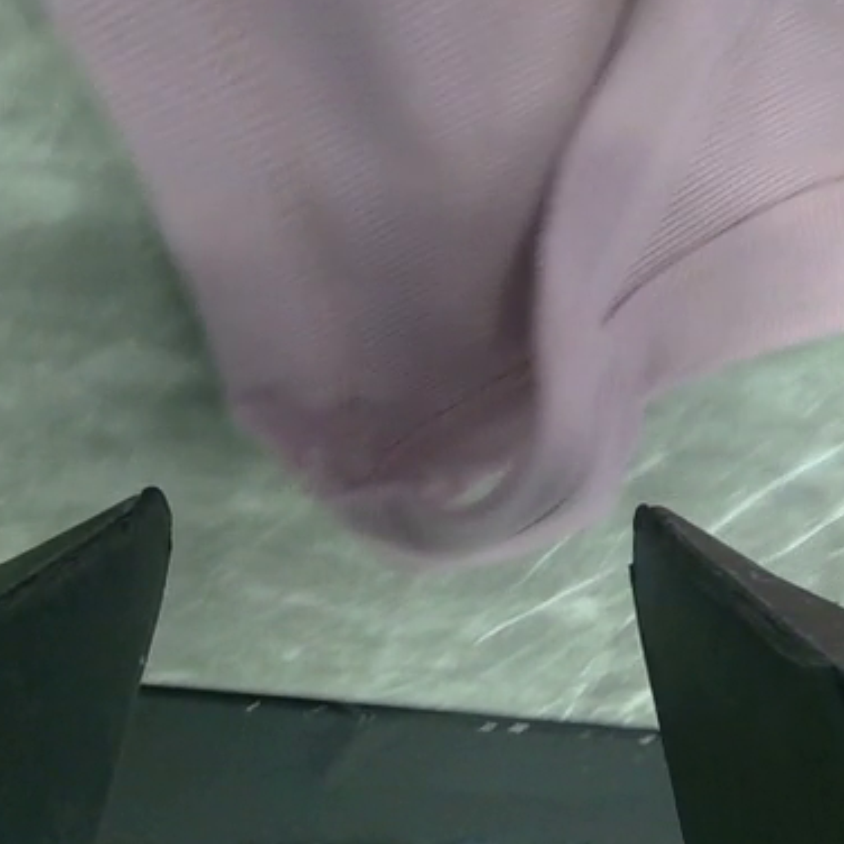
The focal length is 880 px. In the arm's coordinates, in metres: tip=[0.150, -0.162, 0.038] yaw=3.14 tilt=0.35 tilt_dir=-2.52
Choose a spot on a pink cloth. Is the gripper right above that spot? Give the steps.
Pink cloth: at (508, 151)
Going straight down, the gripper lands at: (357, 403)
Offset right in the image ≈ 0.028 m
Offset up in the image ≈ 0.049 m
Image right, in the arm's axes = (cos(yaw), sin(yaw)) = (cos(3.14), sin(3.14)) = (-1.000, 0.002)
Image up, in the arm's axes = (-sin(yaw), cos(yaw)) = (-0.002, -1.000)
Move = offset right × image right + offset up × image up = 0.028 × (-1.000, 0.002) + 0.049 × (-0.002, -1.000) = (-0.028, -0.049) m
Goal = tip + move = (0.150, -0.162) + (-0.028, -0.049) = (0.122, -0.211) m
Length of the move = √((-0.028)² + (-0.049)²) = 0.056 m
Lined up (within 0.02 m)? 0.056 ≥ 0.02, so no
